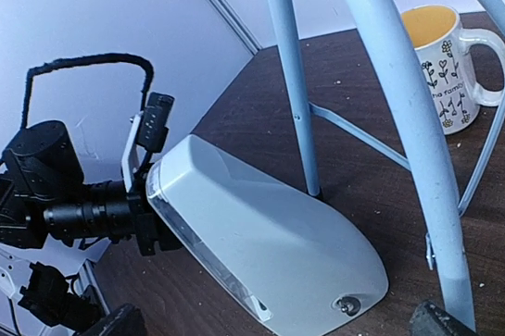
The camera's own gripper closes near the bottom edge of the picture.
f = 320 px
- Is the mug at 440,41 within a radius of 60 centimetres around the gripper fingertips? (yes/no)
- Yes
